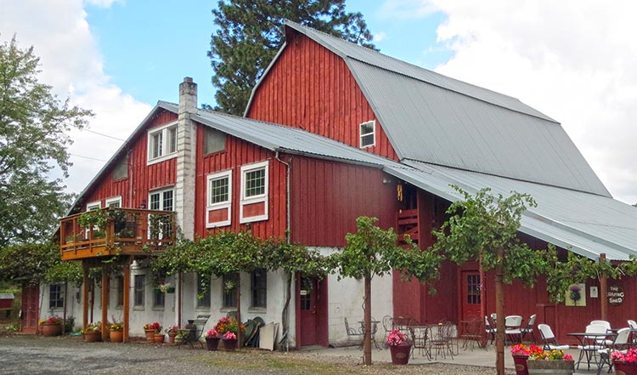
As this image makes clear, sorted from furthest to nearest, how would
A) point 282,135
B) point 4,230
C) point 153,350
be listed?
point 4,230 > point 282,135 > point 153,350

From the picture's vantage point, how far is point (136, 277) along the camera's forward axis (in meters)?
22.8

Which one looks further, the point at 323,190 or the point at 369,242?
the point at 323,190

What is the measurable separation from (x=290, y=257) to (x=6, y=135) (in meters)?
19.8

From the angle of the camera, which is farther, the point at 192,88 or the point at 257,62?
the point at 257,62

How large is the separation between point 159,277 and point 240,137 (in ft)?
17.1

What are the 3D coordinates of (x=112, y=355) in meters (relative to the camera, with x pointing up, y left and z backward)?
(-3.80, 4.65, -15.98)

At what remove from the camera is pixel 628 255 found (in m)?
16.0

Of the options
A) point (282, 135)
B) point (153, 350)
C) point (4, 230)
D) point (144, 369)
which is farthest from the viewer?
point (4, 230)

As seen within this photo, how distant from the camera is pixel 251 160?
18922 mm

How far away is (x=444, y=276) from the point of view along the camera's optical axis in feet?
65.7

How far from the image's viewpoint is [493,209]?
1111 centimetres

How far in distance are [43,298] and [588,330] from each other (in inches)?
799

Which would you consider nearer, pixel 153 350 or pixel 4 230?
pixel 153 350

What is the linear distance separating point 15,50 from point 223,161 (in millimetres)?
17289

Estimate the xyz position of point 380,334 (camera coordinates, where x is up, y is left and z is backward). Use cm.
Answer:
(-387, -164, -1864)

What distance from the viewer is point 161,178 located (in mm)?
22094

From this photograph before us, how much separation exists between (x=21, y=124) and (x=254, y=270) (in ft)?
60.5

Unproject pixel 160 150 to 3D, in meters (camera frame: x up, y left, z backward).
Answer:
(1.20, 5.07, -22.66)

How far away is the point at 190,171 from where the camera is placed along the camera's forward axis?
2092 cm

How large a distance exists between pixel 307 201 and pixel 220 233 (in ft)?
7.97

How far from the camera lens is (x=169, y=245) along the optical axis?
20266 mm

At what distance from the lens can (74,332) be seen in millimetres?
23844
